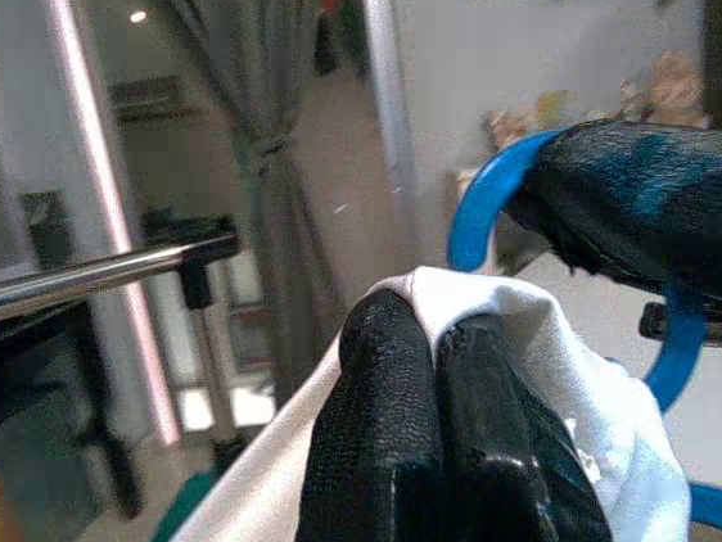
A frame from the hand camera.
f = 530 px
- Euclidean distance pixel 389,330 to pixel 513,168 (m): 0.052
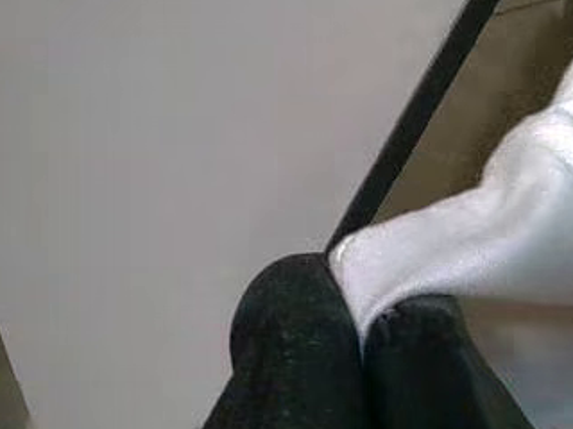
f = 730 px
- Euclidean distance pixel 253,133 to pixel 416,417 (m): 0.303
